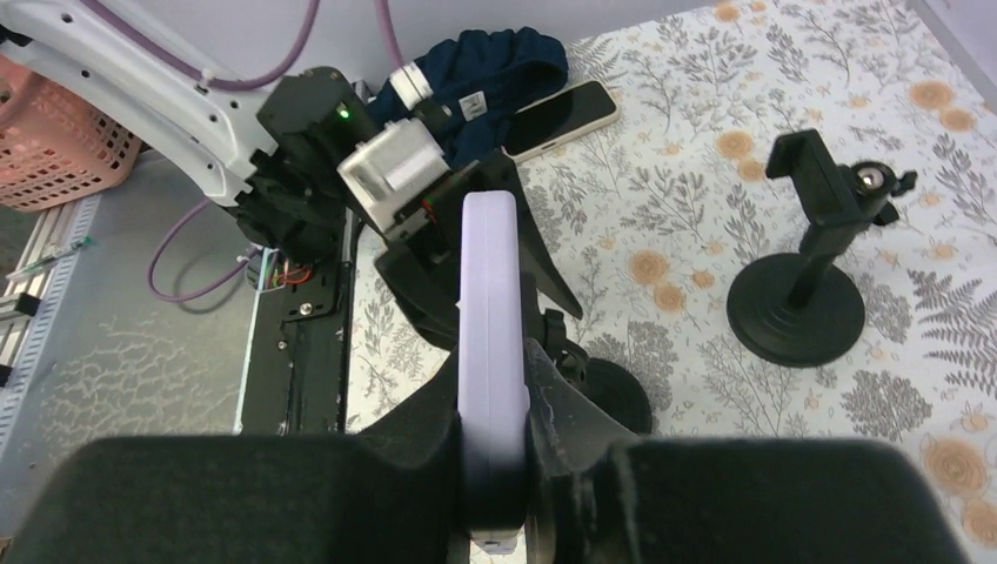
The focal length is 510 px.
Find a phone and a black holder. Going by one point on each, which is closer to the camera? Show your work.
Phone: at (580, 111), depth: about 63.2 cm
Black holder: at (794, 299), depth: about 44.2 cm
Depths: 44.2 < 63.2
Closer: black holder
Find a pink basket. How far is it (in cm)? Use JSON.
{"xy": [67, 149], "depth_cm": 74.4}
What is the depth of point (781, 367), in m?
0.448
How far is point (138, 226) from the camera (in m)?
0.764
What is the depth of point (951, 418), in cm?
39.9
